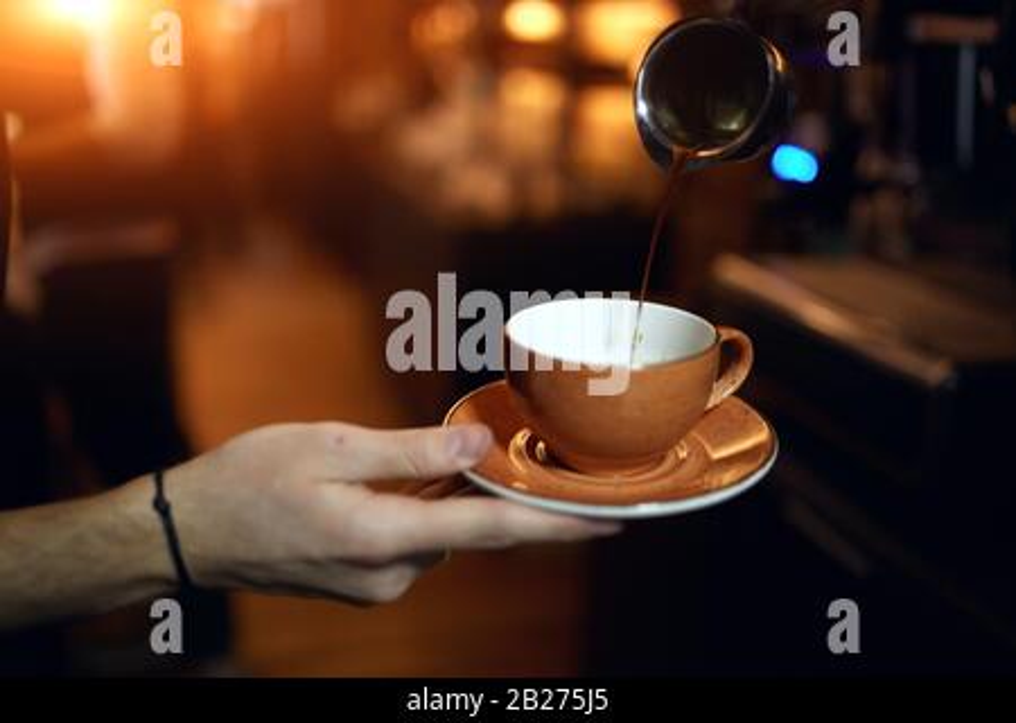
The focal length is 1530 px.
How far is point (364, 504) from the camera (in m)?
0.65
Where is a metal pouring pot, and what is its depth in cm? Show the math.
Position in the image: (712, 93)
Endpoints: (635, 109), (789, 75)
Size in the image = sqrt((789 - 635)^2 + (109 - 75)^2) = 158 px
Real size ≈ 6.9 cm
Depth = focal length * real size / size in the image = 1530 * 6.9 / 158 = 66.8 cm
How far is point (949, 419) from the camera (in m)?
0.85
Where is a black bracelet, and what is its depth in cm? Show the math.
Position in the image: (170, 532)
Endpoints: (154, 473), (186, 588)
Size in the image = sqrt((186 - 154)^2 + (588 - 473)^2) = 119 px
Real size ≈ 5.3 cm
Depth = focal length * real size / size in the image = 1530 * 5.3 / 119 = 68.1 cm
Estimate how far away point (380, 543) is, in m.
0.65
